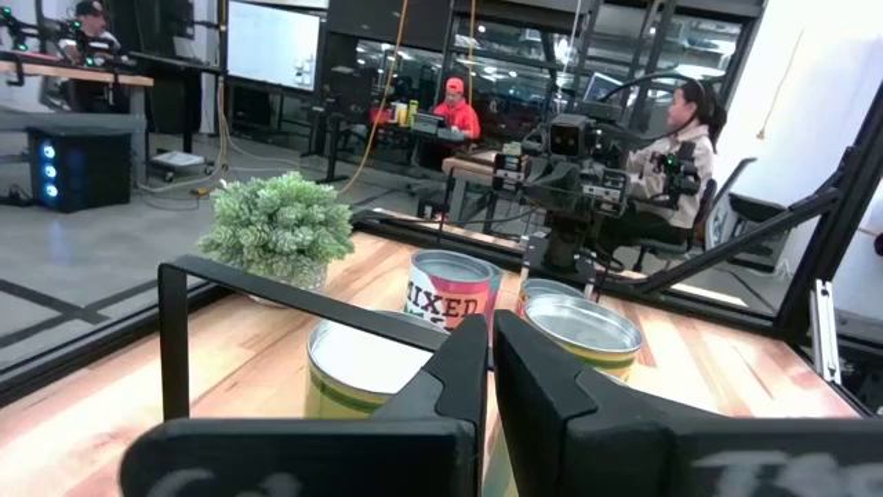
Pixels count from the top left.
| gap fingertips the can seen at (449,285) | 15.1 cm |
